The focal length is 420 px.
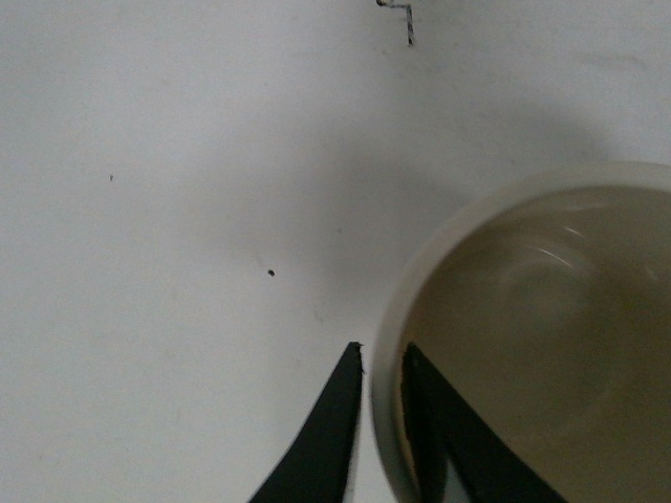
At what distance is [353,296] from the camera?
0.548 feet

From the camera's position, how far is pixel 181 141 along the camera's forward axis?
18.3 centimetres

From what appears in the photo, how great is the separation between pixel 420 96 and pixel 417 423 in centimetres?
13.2

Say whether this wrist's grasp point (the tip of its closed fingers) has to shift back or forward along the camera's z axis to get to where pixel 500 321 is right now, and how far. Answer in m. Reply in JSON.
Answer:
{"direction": "forward", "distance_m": 0.044}

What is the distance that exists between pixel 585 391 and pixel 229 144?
166mm

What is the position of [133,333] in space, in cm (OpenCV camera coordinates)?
(-8.7, 3.3, 17.9)

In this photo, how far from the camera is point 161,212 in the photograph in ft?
0.595

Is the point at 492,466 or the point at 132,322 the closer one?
the point at 492,466

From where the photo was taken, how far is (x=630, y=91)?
158 millimetres

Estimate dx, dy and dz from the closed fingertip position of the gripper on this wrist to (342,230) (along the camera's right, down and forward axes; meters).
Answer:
(-0.006, -0.033, 0.068)

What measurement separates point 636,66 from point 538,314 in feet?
0.340

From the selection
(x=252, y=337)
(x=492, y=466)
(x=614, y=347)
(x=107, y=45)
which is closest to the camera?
(x=492, y=466)

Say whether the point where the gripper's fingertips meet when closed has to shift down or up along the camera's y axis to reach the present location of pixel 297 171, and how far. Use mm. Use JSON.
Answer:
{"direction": "up", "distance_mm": 57}

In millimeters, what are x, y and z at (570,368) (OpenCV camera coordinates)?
(81, 38, 144)

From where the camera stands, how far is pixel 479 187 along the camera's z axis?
0.534 feet

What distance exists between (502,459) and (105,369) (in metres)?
0.172

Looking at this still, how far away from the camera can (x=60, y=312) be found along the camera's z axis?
18.6 centimetres

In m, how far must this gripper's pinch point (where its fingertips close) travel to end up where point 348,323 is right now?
0.065

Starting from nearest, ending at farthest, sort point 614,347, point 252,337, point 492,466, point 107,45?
point 492,466, point 614,347, point 252,337, point 107,45

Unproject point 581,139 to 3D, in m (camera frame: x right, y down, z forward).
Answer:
(0.094, -0.045, 0.159)

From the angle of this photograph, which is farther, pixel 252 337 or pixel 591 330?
pixel 252 337

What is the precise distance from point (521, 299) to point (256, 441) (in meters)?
0.116

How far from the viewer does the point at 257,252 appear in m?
0.174

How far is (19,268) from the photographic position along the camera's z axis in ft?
0.629

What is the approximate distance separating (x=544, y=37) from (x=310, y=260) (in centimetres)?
12.8

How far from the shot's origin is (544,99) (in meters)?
0.162

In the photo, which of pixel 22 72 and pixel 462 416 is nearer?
pixel 462 416
